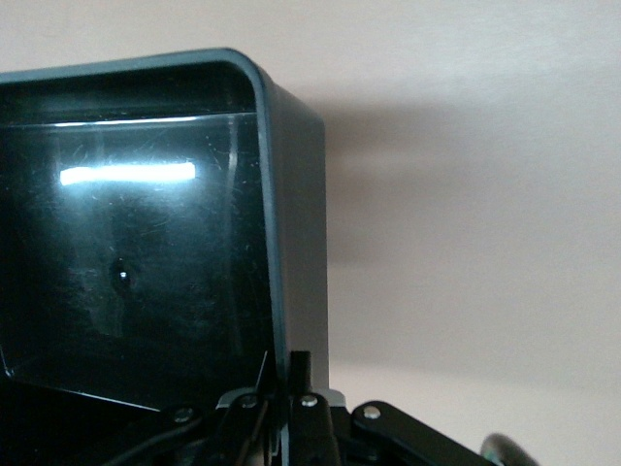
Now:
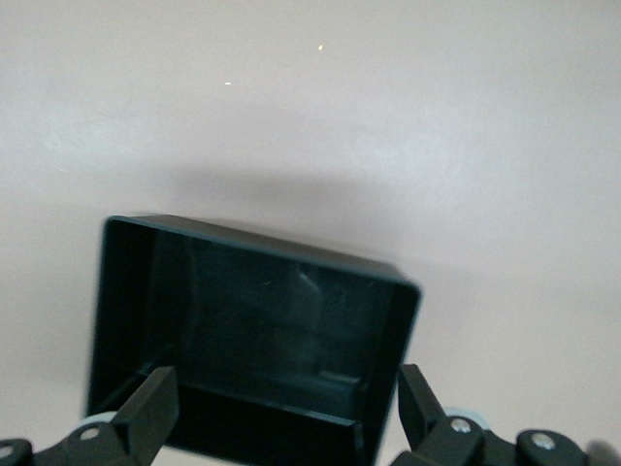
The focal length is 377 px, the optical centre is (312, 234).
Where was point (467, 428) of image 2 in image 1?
on the gripper
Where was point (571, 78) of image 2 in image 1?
out of view
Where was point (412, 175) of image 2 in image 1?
[474, 20]
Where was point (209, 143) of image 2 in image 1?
[174, 46]
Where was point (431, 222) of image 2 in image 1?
[514, 95]
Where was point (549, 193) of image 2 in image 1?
out of view
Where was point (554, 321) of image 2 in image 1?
out of view
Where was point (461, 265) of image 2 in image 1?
[573, 157]
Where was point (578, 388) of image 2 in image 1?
out of view
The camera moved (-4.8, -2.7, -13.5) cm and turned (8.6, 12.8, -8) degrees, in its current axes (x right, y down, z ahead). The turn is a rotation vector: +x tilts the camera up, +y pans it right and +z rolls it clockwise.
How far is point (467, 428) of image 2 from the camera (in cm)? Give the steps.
Match in image 1: it moves with the camera, so can't triangulate
Estimated depth ~ 10.1 cm
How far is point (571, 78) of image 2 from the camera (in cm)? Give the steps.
Match in image 1: out of view, so can't triangulate
Estimated depth ~ 40.5 cm
